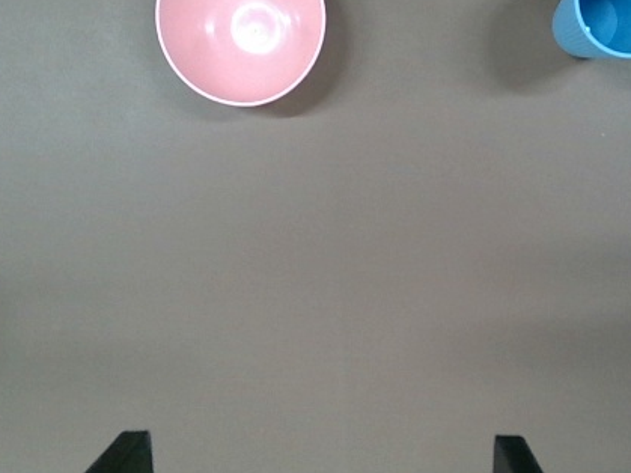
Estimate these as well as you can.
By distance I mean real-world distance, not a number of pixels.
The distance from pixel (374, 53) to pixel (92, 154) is 277mm.
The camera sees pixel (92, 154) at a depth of 561mm.
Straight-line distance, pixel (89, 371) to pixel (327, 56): 386mm.
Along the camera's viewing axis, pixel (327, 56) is 518mm out.
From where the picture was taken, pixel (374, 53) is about 512mm away.
